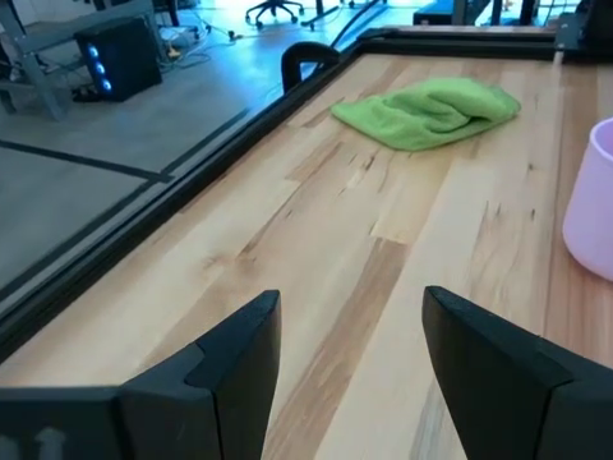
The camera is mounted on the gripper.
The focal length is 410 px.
1. How far does the camera sit from the spot at pixel x=215, y=68? Report lengths in mm. Leave out the unit.
3557
2. Looking at this photo, is the spot at pixel x=259, y=148 or the spot at pixel x=539, y=314 farther from where the picture was taken?
spot at pixel x=259, y=148
3. Find the depth of the spot at pixel x=554, y=179. Report lengths in mm. Leave out the unit.
379
4. Estimate depth: the spot at pixel x=105, y=355. Report lengths in mm. Leave out the unit.
281
5. I'd like the distance from the camera to the spot at pixel x=497, y=184. Report lengths in mm. Leave out the unit.
384
6. Please report the distance between the lens and the spot at pixel x=582, y=233. Report lengths in mm. Leave out the unit.
276
